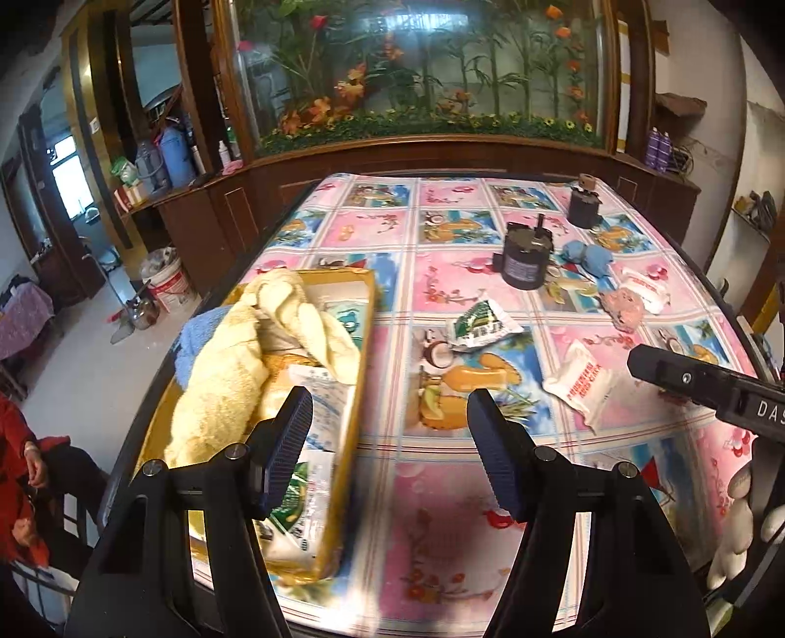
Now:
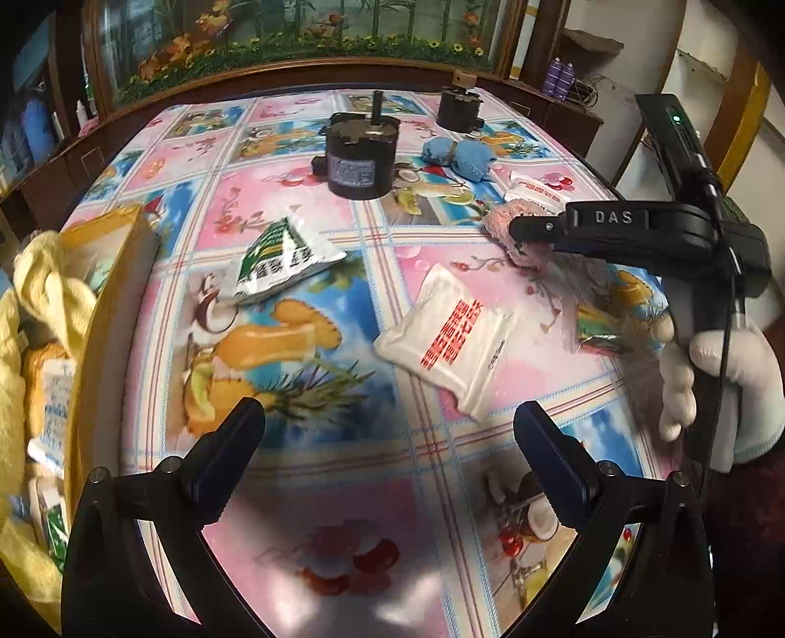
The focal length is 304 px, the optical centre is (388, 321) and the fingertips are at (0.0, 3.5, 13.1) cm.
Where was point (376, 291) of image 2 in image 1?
[540, 353]
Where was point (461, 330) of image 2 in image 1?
[588, 379]
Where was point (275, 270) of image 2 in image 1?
[483, 334]
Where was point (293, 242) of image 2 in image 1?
[492, 317]
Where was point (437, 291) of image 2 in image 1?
[576, 356]
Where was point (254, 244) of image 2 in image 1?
[465, 315]
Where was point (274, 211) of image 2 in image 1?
[467, 290]
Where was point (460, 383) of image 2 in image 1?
[586, 409]
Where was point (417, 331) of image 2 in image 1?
[565, 378]
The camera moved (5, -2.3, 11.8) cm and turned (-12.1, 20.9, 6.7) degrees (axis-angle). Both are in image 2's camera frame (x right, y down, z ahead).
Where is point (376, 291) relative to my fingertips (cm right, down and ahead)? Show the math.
Match in image 1: (540, 353)
Lens distortion: too large to triangulate
Estimated depth: about 18.6 cm
Right of the camera = (x - centre x) * depth / focal length = (376 - 388) * 18.6 / 304 = -0.7 cm
Down from the camera = (y - centre y) * depth / focal length = (291 - 321) * 18.6 / 304 = -1.8 cm
Offset = (right, down, depth) - fingertips = (-0.7, -1.8, 18.6) - (0.0, 3.5, 13.1) = (-0.7, -5.3, 5.5) cm
Between the fingers? no
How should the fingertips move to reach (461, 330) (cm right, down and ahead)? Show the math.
Match in image 1: (588, 379)
Lens distortion: too large to triangulate
Estimated depth: about 16.3 cm
Right of the camera = (x - centre x) * depth / focal length = (461 - 388) * 16.3 / 304 = 3.9 cm
Down from the camera = (y - centre y) * depth / focal length = (330 - 321) * 16.3 / 304 = 0.5 cm
Offset = (right, down, depth) - fingertips = (3.9, 0.5, 16.3) - (0.0, 3.5, 13.1) = (3.9, -3.0, 3.2) cm
Between the fingers? no
